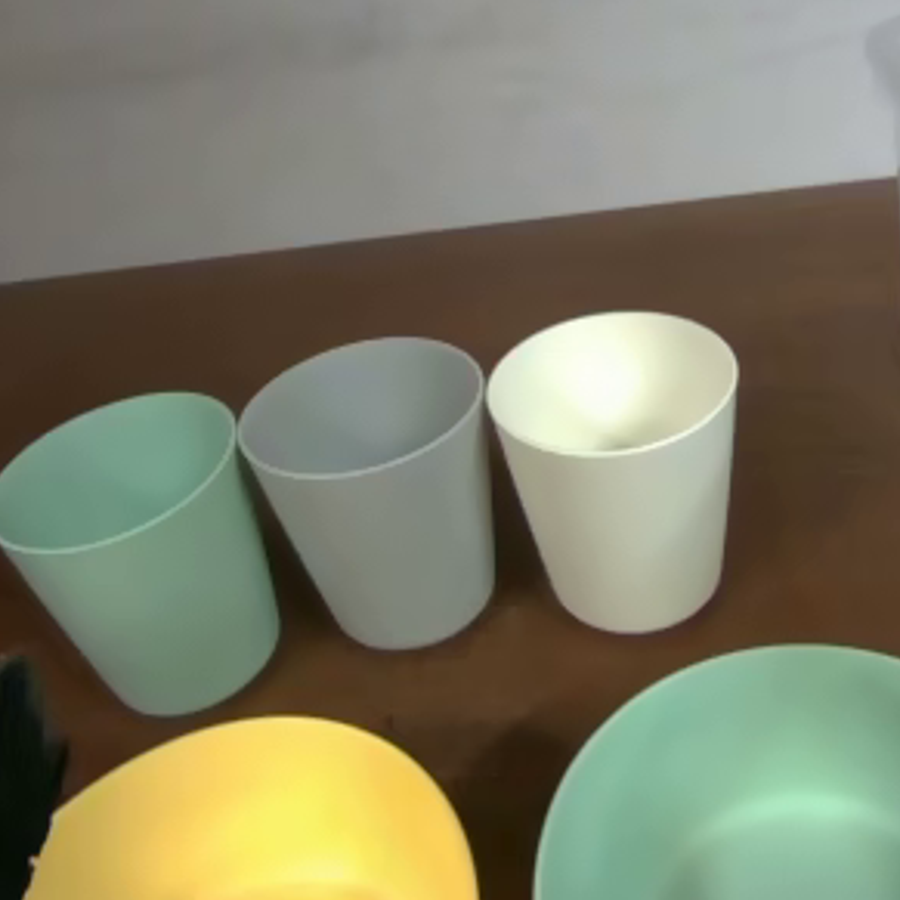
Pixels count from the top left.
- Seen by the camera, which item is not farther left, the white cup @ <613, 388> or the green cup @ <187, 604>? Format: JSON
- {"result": "the white cup"}
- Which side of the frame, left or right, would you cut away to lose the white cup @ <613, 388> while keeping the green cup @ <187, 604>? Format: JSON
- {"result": "right"}
